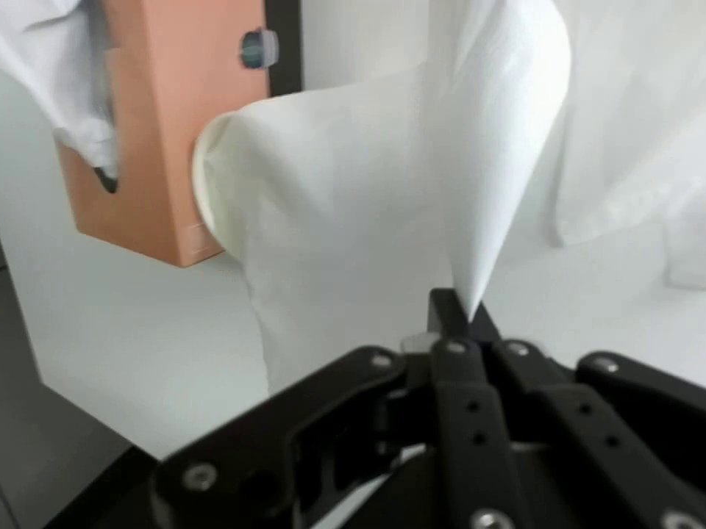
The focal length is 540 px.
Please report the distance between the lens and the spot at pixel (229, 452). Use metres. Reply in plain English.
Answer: From the lens, the spot at pixel (229, 452) is about 0.092 m away.
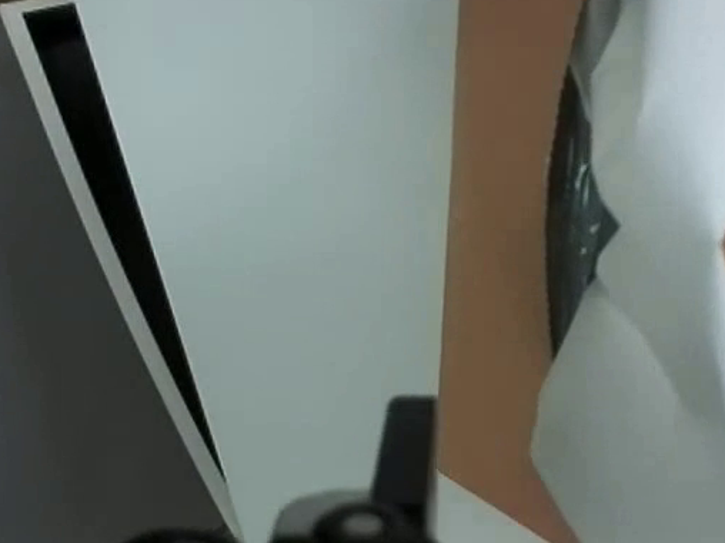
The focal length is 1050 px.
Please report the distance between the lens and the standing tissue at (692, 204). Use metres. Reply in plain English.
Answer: From the lens, the standing tissue at (692, 204) is about 0.173 m away.
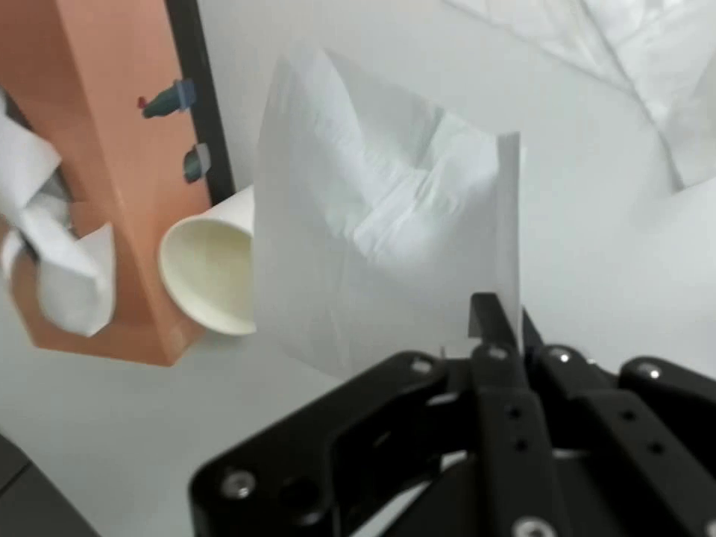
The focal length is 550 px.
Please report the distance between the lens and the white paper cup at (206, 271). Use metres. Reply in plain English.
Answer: From the lens, the white paper cup at (206, 271) is about 0.391 m away.
